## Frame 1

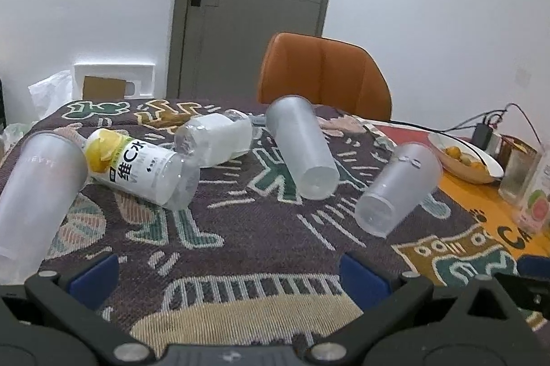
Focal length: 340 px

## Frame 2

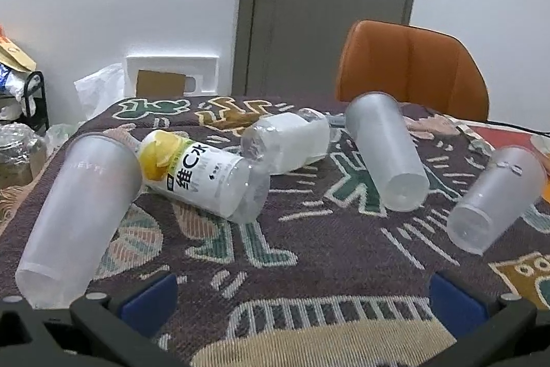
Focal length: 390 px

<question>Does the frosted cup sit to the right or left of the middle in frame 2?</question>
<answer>left</answer>
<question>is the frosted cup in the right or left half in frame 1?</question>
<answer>left</answer>
